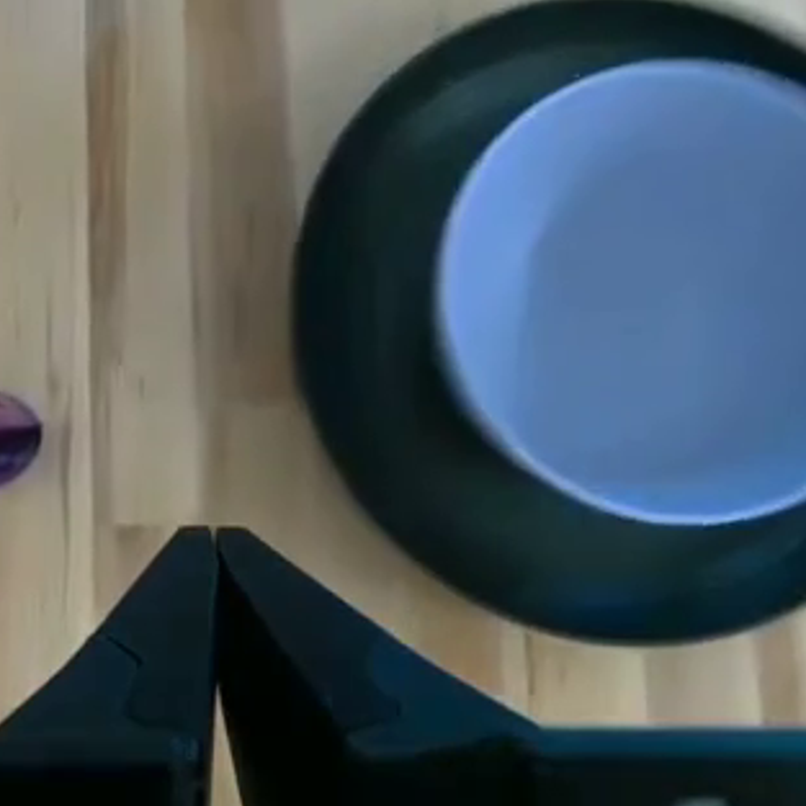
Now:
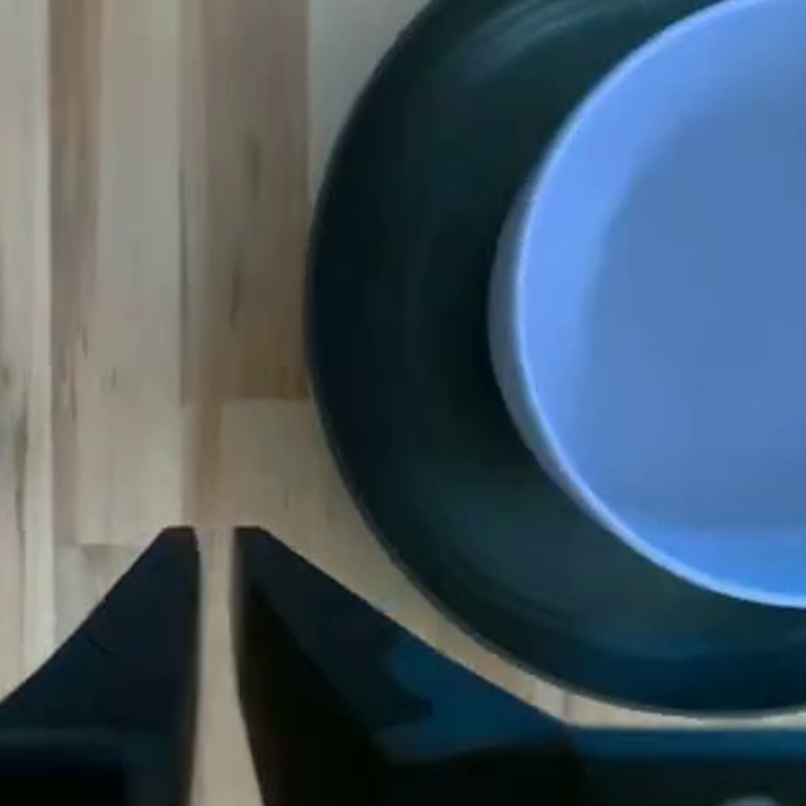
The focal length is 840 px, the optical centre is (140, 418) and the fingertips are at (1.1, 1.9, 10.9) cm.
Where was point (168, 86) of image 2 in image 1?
[180, 160]
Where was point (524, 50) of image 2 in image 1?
[450, 128]
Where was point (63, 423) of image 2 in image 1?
[100, 424]
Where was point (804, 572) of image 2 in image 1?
[708, 498]
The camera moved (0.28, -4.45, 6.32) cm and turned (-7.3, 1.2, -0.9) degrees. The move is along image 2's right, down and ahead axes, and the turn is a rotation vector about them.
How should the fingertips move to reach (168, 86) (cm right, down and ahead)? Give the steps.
Match in image 1: (180, 160)
Lens distortion: small
Without the rotation = (180, 160) rotated by (7.3, -1.2, 0.9) degrees = (169, 38)
Parallax in y = 38 − 86 = -48 px
Pixels from centre = 38 − 418 = -380 px
Depth = (focal length × move down − pixels from centre × move ahead) / parallax = (840 × (-4.45) − (-380) × 6.32) / (-48) = (-3738 − (-2401.6)) / (-48) = -1336.4 / (-48) = 27.8 cm
Right of the camera = (x − centre x) × depth / focal length = (168 − 140) × 27.8 / 840 = 0.9 cm
Down from the camera = (y − centre y) × depth / focal length = (86 − 418) × 27.8 / 840 = -11.0 cm
From the fingertips = (right, down, depth) − fingertips = (0.9, -11.0, 27.8) − (1.1, 1.9, 10.9) = (-0.2, -12.9, 16.9) cm
If I closed now, would that point be between the fingertips? no
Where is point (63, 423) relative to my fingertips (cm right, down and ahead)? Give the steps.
Match in image 1: (100, 424)
Lens distortion: small
Without the rotation = (100, 424) rotated by (7.3, -1.2, 0.9) degrees = (83, 316)
Parallax in y = 316 − 423 = -107 px
Pixels from centre = 316 − 418 = -102 px
Depth = (focal length × move down − pixels from centre × move ahead) / parallax = (840 × (-4.45) − (-102) × 6.32) / (-107) = (-3738 − (-644.64)) / (-107) = -3093.36 / (-107) = 28.9 cm
Right of the camera = (x − centre x) × depth / focal length = (63 − 140) × 28.9 / 840 = -2.6 cm
Down from the camera = (y − centre y) × depth / focal length = (423 − 418) × 28.9 / 840 = 0.2 cm
From the fingertips = (right, down, depth) − fingertips = (-2.6, 0.2, 28.9) − (1.1, 1.9, 10.9) = (-3.7, -1.7, 18.0) cm
If I closed now, would that point be between the fingertips? no
